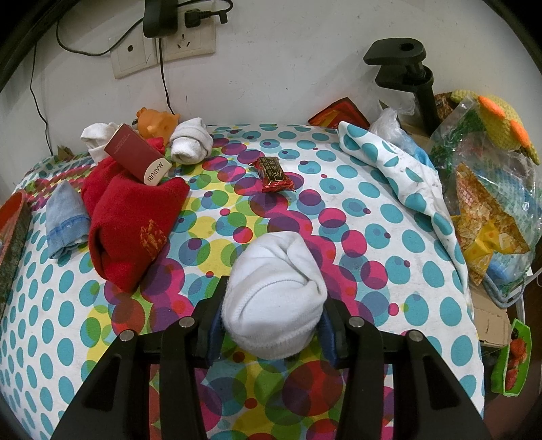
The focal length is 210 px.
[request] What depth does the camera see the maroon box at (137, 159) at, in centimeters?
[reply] I'd estimate 14.1 cm.
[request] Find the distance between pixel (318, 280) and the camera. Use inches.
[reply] The depth is 3.4 in.
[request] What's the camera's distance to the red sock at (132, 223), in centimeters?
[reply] 11.5 cm, roughly.
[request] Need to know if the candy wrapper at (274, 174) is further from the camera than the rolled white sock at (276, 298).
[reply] yes
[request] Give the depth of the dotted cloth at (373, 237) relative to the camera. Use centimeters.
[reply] It's about 15.3 cm away.
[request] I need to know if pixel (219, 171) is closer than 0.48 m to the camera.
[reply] yes
